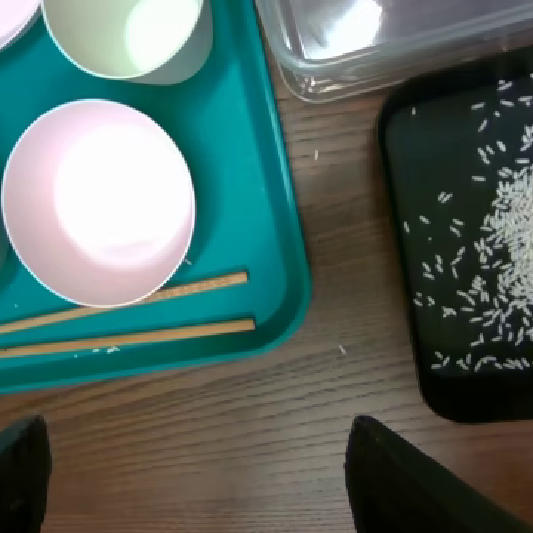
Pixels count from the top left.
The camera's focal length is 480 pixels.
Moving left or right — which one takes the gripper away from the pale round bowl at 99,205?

right

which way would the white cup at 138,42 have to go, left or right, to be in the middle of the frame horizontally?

right

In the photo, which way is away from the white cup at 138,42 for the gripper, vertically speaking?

down

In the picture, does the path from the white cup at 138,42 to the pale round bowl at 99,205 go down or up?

down

